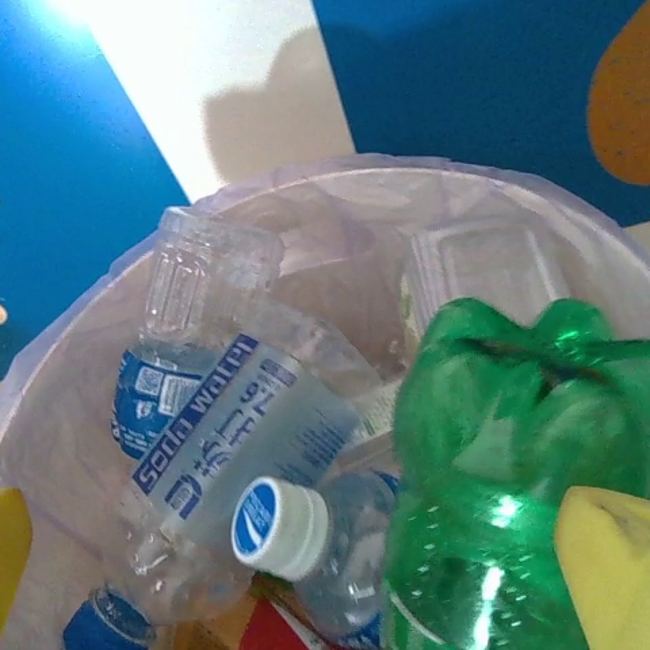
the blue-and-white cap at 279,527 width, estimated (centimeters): 3.4
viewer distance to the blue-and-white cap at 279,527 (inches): 6.9
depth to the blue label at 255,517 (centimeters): 18.3
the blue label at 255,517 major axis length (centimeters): 2.4
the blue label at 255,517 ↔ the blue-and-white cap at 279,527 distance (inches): 0.4
